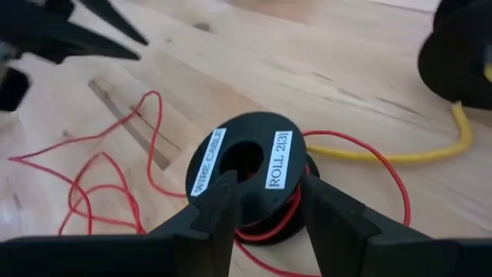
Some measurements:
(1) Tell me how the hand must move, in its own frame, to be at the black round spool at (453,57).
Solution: right: 9.2 centimeters, then up: 5.1 centimeters, then forward: 3.3 centimeters
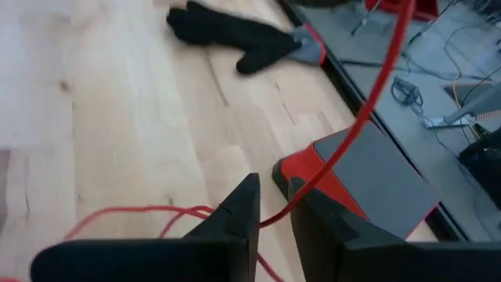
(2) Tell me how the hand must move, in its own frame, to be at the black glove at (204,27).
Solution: left: 6.8 centimeters, then up: 7.9 centimeters, then forward: 23.9 centimeters
